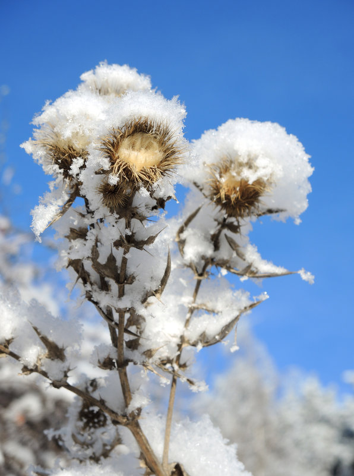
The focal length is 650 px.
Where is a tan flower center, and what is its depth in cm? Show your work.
Position in the image: (141, 151)
Opposite edges: (119, 147), (163, 155)
Span in pixels = √((163 − 119)² + (155 − 147)²) = 45 px
Physical span ≈ 1.7 cm
Depth = focal length × physical span / span in pixels = 650 × 1.7 / 45 = 24.6 cm
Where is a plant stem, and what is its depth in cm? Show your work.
Position in the image: (174, 378)
Opposite edges: (162, 465), (205, 262)
Span in pixels = √((205 − 162)² + (465 − 262)²) = 208 px
Physical span ≈ 9.5 cm
Depth = focal length × physical span / span in pixels = 650 × 9.5 / 208 = 29.7 cm
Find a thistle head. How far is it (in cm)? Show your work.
Position in the image: (137, 157)
Opposite edges: (103, 200), (167, 124)
Span in pixels = √((167 − 103)² + (200 − 124)²) = 99 px
Physical span ≈ 3.7 cm
Depth = focal length × physical span / span in pixels = 650 × 3.7 / 99 = 24.3 cm
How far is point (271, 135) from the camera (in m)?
0.33
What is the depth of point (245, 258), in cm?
32.5
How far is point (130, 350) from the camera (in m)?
0.28
